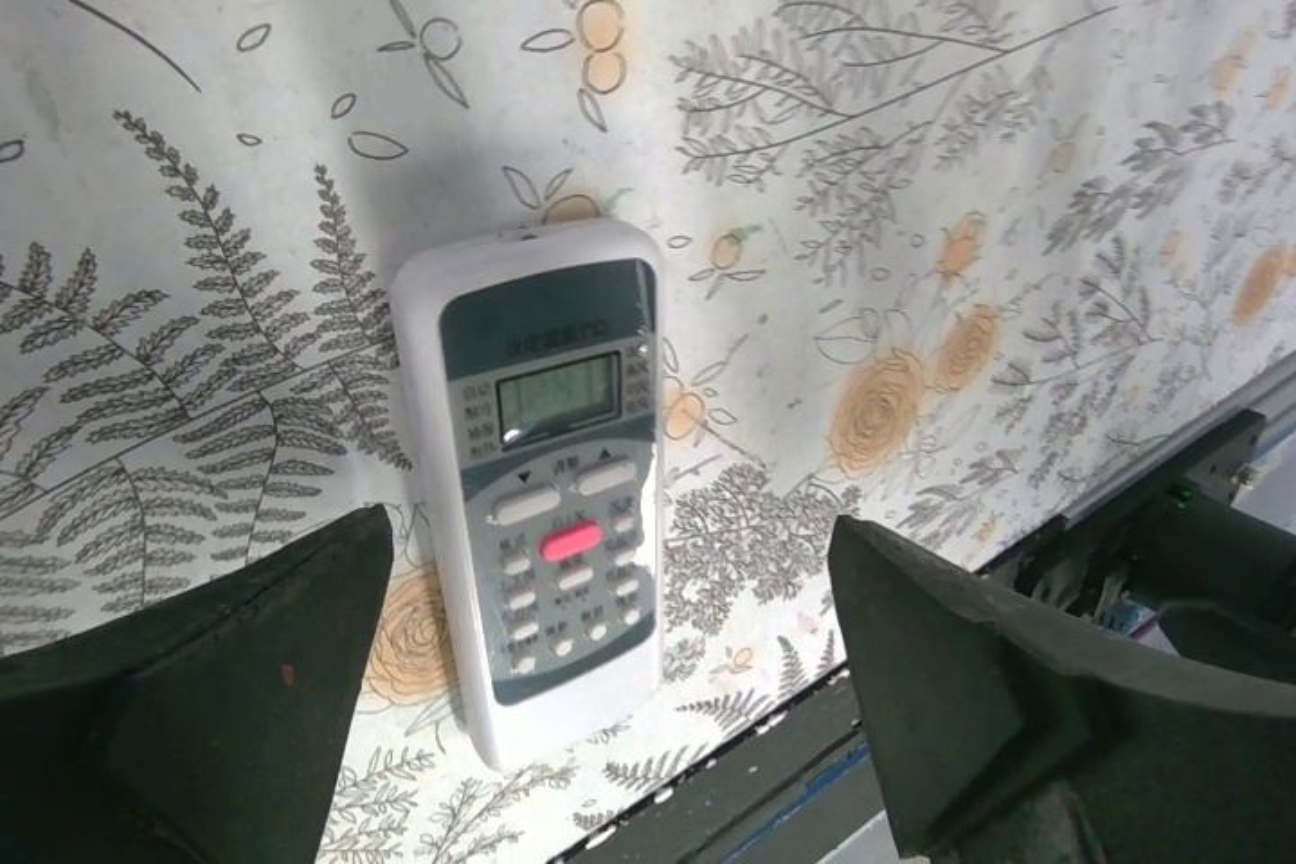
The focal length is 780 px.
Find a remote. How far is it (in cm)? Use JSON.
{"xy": [526, 324], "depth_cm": 14.3}
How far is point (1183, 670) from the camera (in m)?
0.077
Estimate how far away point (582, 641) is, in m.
0.188
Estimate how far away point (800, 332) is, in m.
0.208
